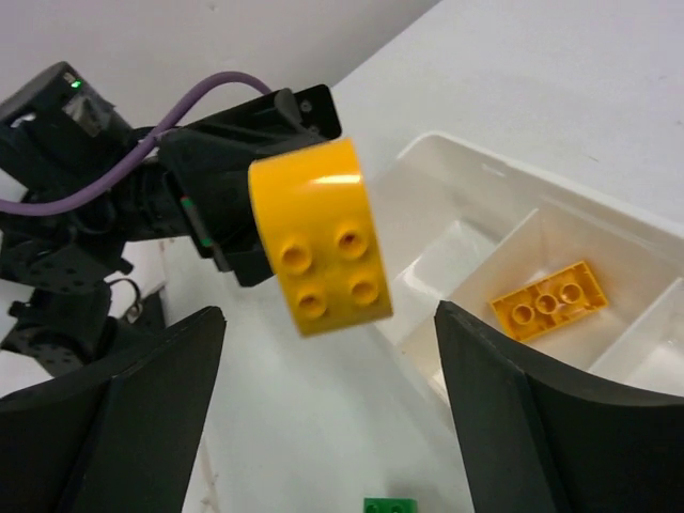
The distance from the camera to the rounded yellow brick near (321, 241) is 11.4 centimetres.
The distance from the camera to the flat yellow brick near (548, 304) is 27.3 centimetres.
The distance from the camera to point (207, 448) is 36.7 centimetres.
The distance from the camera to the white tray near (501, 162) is 27.0 centimetres.
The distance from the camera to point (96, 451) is 7.3 centimetres.
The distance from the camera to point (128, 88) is 58.3 centimetres.
